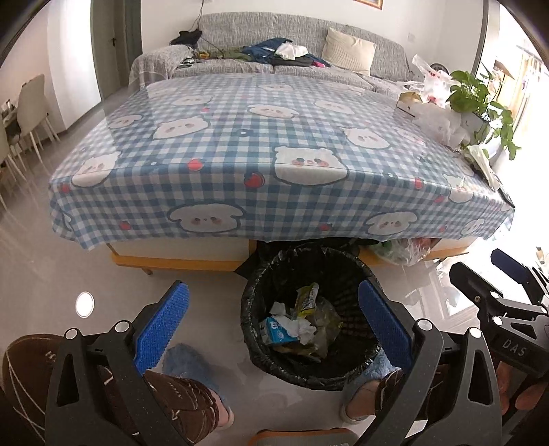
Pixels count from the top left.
Prompt: How far is the point at x=195, y=309 from me, looking through this camera?
Response: Looks like 57.8 centimeters.

Prompt: How far is the point at x=206, y=162 from me, looking through this camera?
Response: Looks like 25.5 centimeters.

Prompt: How far is the point at x=298, y=340 from me, looking through this camera?
Response: Looks like 44.2 centimeters.

Prompt: How far is the point at x=344, y=366 from me, looking through this camera?
Response: Looks like 33.0 centimeters.

Prompt: How far is the point at x=369, y=135 from me, looking through this camera?
Response: Looks like 35.9 centimeters.

Prompt: How far is the point at x=207, y=116 from me, looking through this camera?
Response: Looks like 34.9 centimeters.

